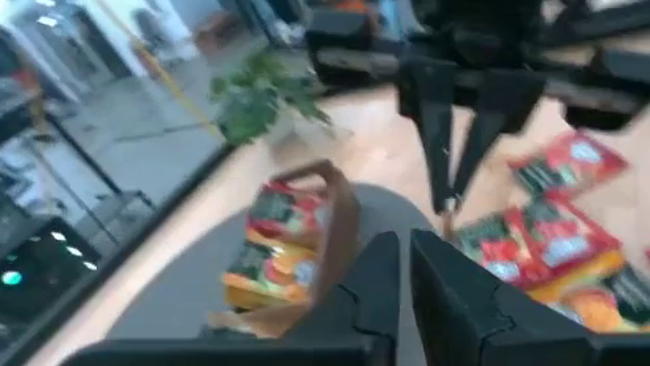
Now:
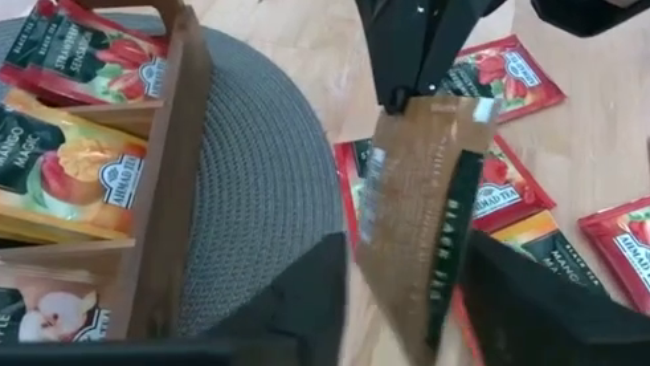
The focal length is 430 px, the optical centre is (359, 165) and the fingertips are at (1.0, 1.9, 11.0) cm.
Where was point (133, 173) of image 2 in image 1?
[309, 267]
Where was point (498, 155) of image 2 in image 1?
[568, 218]
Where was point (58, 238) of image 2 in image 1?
[273, 302]
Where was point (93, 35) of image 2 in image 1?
[287, 197]
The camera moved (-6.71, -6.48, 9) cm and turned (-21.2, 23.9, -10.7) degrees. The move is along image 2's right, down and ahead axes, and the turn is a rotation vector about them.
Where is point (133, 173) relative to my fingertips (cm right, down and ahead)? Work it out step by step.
Match in image 1: (309, 267)
Lens distortion: small
With the camera's turn undone = (309, 267) rotated by (21.2, -23.9, 10.7) degrees = (101, 76)
Disparity in y = 76 − 173 = -97 px
Pixels from centre = 76 − 165 = -89 px
Depth = (focal length × move down − pixels from centre × move ahead) / disparity = (430 × (-6.48) − (-89) × 9) / (-97) = (-2786.4 − (-801)) / (-97) = -1985.4 / (-97) = 20.5 cm
Right of the camera = (x − centre x) × depth / focal length = (133 − 359) × 20.5 / 430 = -10.8 cm
Down from the camera = (y − centre y) × depth / focal length = (173 − 165) × 20.5 / 430 = 0.4 cm
Offset = (right, down, depth) − fingertips = (-10.8, 0.4, 20.5) − (1.0, 1.9, 11.0) = (-11.8, -1.5, 9.5) cm
Is that point where the fingertips would close? no
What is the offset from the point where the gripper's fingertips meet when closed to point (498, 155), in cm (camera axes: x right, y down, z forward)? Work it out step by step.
Match in image 1: (568, 218)
Lens distortion: small
With the camera's turn undone = (568, 218) rotated by (21.2, -23.9, 10.7) degrees = (377, 77)
Disparity in x = 377 − 498 = -121 px
Pixels from centre = 377 − 359 = 18 px
Depth = (focal length × move right − pixels from centre × move ahead) / disparity = (430 × (-6.71) − 18 × 9) / (-121) = (-2885.3 − 162) / (-121) = -3047.3 / (-121) = 25.2 cm
Right of the camera = (x − centre x) × depth / focal length = (498 − 359) × 25.2 / 430 = 8.1 cm
Down from the camera = (y − centre y) × depth / focal length = (155 − 165) × 25.2 / 430 = -0.6 cm
Offset = (right, down, depth) − fingertips = (8.1, -0.6, 25.2) − (1.0, 1.9, 11.0) = (7.1, -2.5, 14.2) cm
Is that point where the fingertips would close? no
